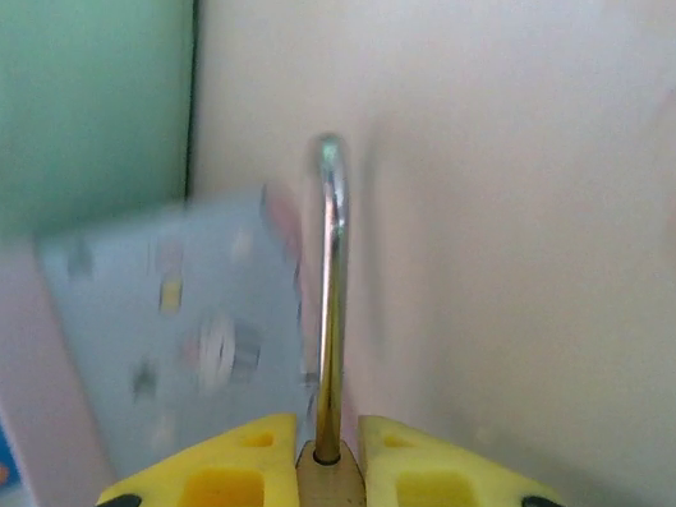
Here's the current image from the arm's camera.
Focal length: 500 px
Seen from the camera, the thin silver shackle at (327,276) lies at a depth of 9.2 cm.
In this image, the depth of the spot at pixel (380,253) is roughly 9.9 cm.
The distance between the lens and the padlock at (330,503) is 7.3 cm.
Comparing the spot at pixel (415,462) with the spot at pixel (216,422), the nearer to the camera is the spot at pixel (415,462).
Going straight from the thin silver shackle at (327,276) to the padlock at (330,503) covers 3.8 cm.
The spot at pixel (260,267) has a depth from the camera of 12.8 cm.
